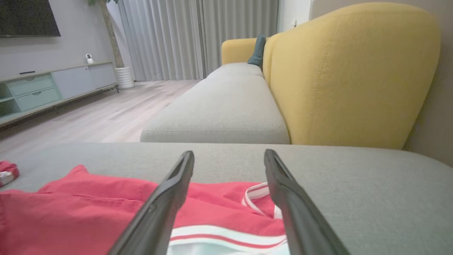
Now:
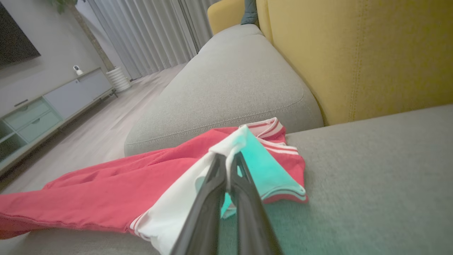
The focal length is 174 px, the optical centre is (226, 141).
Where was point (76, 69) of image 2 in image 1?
[88, 57]
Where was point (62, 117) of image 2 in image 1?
[62, 96]
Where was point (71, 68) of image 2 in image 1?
[84, 55]
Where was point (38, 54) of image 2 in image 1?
[58, 34]
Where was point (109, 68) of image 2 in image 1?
[119, 65]
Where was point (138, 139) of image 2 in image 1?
[157, 128]
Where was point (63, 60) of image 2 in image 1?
[79, 46]
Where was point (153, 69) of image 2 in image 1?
[159, 77]
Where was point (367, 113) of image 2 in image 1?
[314, 144]
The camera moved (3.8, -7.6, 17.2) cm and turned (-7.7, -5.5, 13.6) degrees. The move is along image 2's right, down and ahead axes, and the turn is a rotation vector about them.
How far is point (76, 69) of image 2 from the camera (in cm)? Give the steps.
Match in image 1: (88, 57)
Lens distortion: too large to triangulate
Depth ≈ 248.8 cm
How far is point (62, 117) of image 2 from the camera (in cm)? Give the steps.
Match in image 1: (62, 96)
Lens distortion: too large to triangulate
Depth ≈ 194.7 cm
